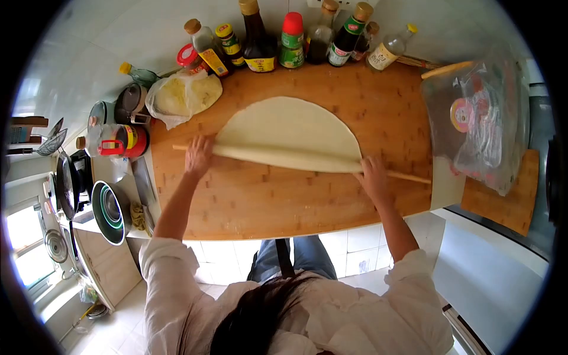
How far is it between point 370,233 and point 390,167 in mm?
995

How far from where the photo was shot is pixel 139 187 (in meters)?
0.543

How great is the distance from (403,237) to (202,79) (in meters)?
0.663

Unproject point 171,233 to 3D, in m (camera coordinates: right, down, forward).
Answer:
(-0.238, 0.112, 0.324)

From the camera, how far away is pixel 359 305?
0.678 feet

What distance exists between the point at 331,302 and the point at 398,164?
18.39 inches

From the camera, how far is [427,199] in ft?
1.672

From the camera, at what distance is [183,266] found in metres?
0.262

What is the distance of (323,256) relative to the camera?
61.5 cm

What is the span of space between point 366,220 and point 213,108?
58.6cm

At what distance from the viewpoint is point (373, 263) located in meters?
1.345

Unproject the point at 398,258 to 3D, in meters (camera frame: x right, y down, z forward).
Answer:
(0.283, 0.191, 0.350)

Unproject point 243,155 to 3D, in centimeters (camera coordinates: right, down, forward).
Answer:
(-10.3, -6.6, 46.2)

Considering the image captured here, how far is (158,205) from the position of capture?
21.04 inches

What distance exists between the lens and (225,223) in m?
0.529

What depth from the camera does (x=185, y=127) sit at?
0.486 metres

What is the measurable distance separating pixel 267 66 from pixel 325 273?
62.0 cm
